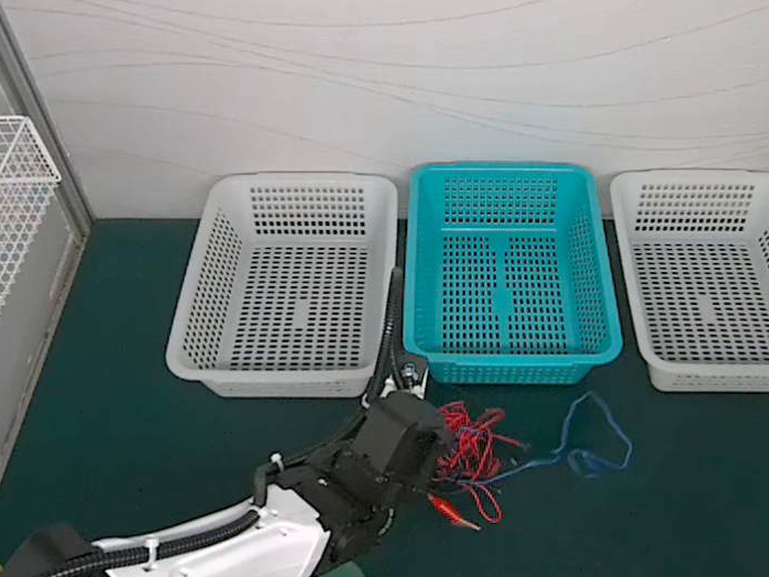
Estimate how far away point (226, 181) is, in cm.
113.8
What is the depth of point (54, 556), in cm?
45.9
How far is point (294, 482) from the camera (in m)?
0.64
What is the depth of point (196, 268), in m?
1.06
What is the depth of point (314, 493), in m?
0.64
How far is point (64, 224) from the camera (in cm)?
124.5
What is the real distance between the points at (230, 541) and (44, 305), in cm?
78.3
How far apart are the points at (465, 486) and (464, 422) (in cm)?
8.5
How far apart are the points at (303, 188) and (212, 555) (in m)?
0.73
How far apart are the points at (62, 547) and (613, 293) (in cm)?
72.5
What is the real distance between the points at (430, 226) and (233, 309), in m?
0.31
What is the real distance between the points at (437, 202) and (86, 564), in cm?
80.7
